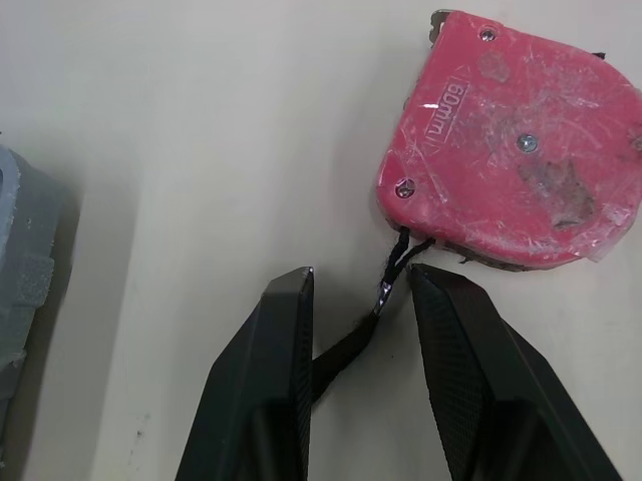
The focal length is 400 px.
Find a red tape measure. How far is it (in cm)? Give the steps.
Position in the image: (511, 170)
Edges: (484, 259), (560, 43)
Apparent size = sqrt((560 - 484)**2 + (259 - 43)**2) = 229 px
Physical size ~ 5.9 cm
Depth = focal length * physical size / apparent size = 400 * 5.9 / 229 = 10.3 cm
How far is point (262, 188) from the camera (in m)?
0.117
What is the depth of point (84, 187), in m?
0.118
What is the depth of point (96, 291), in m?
0.110
